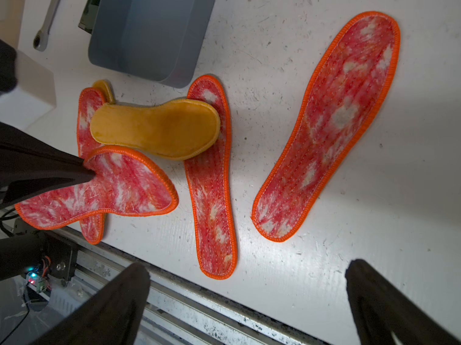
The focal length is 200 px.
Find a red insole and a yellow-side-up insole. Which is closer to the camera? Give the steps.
Red insole: pixel (349, 84), depth ≈ 20.7 cm
Yellow-side-up insole: pixel (174, 130), depth ≈ 27.8 cm
Compare the depths: 20.7 < 27.8
Closer to the camera: red insole
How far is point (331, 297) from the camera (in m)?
0.206
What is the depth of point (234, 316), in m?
0.241
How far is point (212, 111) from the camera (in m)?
0.255
